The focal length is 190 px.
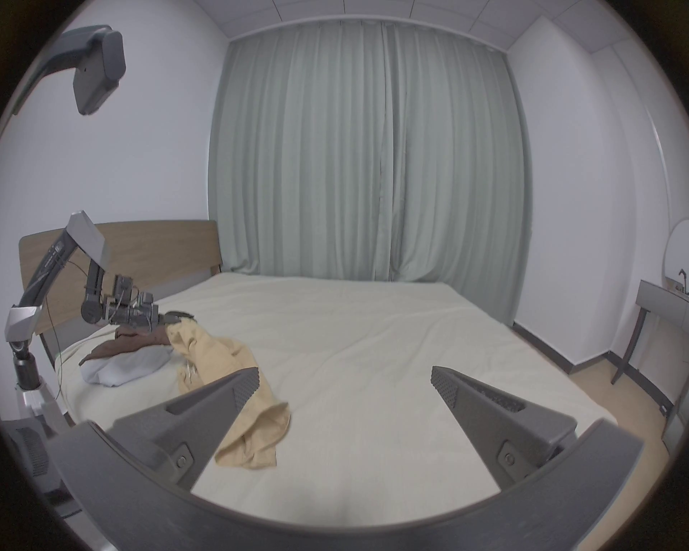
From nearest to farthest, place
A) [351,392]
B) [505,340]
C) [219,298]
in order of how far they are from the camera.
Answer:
1. [351,392]
2. [505,340]
3. [219,298]

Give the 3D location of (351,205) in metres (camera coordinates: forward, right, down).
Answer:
(1.368, 0.056, -0.536)

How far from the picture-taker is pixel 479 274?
4.399 feet

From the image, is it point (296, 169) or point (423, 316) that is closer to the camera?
point (423, 316)

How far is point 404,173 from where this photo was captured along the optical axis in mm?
1258

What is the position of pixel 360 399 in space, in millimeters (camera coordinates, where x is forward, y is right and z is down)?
(398, 39, 298)

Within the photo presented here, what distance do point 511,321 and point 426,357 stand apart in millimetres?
1576

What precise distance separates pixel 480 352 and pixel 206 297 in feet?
4.52

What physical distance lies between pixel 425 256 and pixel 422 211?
338 mm

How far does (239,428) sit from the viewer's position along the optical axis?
0.25m

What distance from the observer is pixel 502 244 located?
125.1cm

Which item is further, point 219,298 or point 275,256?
point 275,256

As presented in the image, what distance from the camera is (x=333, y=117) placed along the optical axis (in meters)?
1.17

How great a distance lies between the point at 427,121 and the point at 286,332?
1.71m

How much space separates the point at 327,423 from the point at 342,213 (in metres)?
1.32

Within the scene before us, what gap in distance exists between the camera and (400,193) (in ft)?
4.24

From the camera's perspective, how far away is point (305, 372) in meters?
0.48

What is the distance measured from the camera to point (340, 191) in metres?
1.34

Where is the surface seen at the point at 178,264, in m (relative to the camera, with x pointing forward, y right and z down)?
(1.046, -1.171, -0.079)

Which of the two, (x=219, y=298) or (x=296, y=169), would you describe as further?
(x=296, y=169)

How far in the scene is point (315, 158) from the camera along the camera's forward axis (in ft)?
4.16

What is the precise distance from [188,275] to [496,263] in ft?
8.14

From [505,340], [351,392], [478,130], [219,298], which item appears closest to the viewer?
[351,392]
